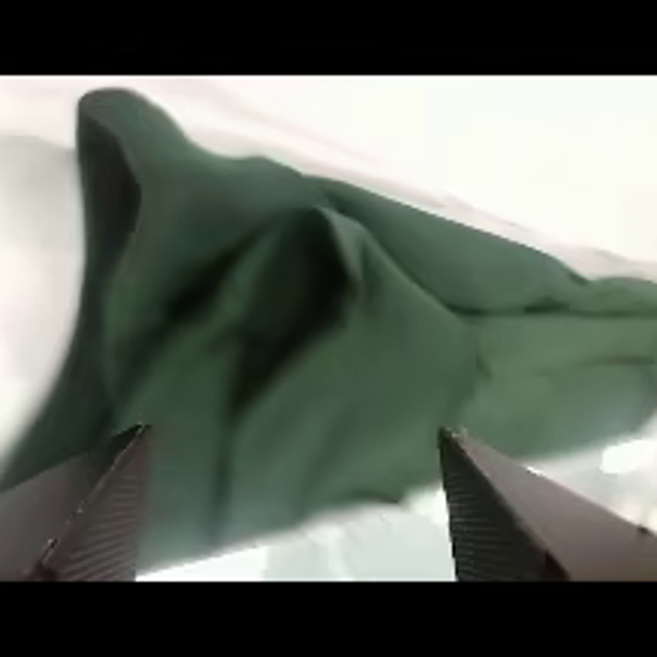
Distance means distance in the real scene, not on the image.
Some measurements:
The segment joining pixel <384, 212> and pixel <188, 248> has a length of 118mm.
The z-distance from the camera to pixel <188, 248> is 284mm.
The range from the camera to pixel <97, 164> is 245mm.
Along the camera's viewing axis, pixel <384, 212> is 364mm out.
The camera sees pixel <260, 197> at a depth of 304mm.
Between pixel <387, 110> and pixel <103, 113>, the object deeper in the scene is pixel <387, 110>.
